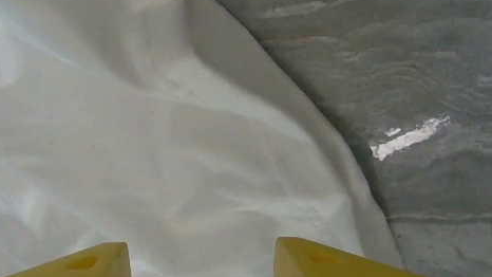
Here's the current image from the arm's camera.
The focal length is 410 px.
Operator: Do you need to move left to be aligned with the white cloth at x=63, y=99? Answer yes or no.
Robot: Yes
Operator: would 0.08m of forward travel leave the gripper short of the white cloth at x=63, y=99
Answer yes or no.
Robot: Yes
